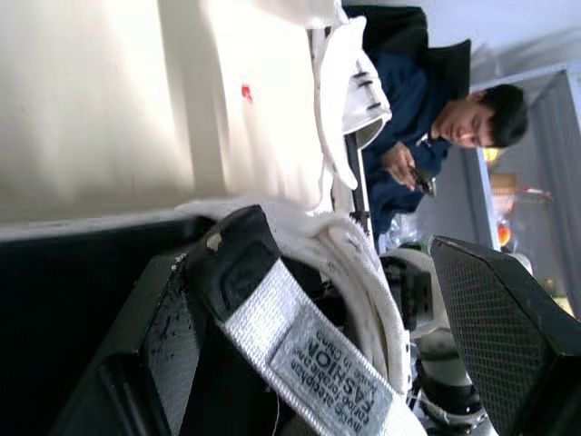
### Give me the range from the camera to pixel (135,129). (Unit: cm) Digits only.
12.9

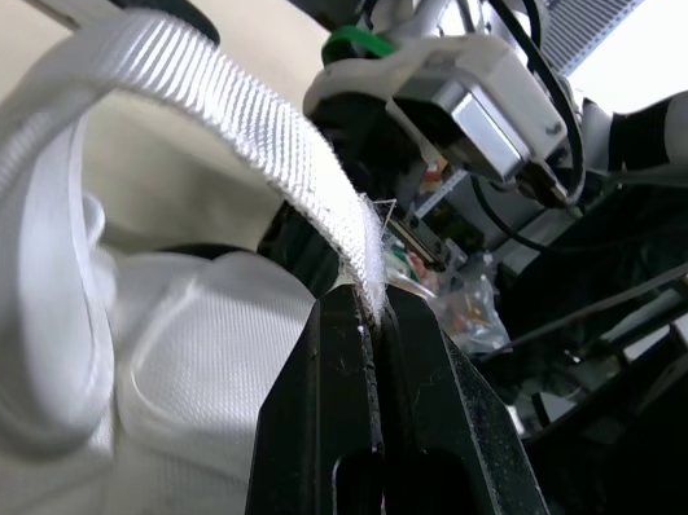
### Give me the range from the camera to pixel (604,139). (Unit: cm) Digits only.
36.2

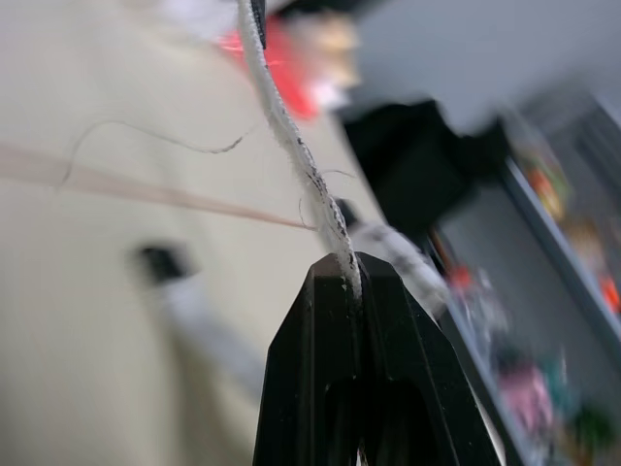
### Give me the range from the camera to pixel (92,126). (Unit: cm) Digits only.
14.7

